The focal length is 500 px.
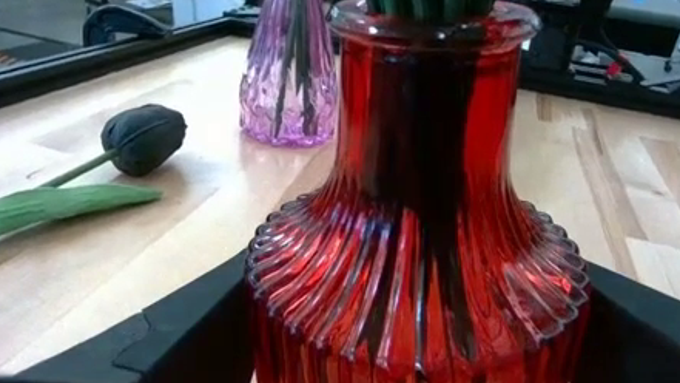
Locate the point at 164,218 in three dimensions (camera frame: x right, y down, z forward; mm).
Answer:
(-85, 13, 245)

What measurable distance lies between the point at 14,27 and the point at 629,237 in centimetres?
420.7

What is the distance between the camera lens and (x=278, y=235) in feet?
0.283

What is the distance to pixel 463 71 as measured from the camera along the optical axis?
6.3cm

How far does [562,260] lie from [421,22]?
4.4cm

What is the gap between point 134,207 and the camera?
0.824ft

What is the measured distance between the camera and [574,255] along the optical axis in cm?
8.4

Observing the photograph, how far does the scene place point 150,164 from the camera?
0.277m

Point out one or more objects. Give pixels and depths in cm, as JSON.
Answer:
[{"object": "red ribbed vase", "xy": [418, 272], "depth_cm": 6.9}, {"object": "near-black tulip", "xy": [144, 136], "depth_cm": 26.9}]

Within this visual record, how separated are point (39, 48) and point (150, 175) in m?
3.526

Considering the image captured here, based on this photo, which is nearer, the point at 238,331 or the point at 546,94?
the point at 238,331

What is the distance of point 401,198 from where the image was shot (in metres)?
0.071

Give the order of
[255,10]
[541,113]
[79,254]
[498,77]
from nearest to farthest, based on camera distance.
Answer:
[498,77], [79,254], [541,113], [255,10]

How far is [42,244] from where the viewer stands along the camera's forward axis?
218mm

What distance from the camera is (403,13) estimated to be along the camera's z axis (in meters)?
0.066

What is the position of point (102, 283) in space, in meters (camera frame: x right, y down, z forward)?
(-0.094, 0.036, 0.201)

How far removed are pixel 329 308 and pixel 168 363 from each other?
0.072ft

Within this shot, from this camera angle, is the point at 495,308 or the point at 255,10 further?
the point at 255,10
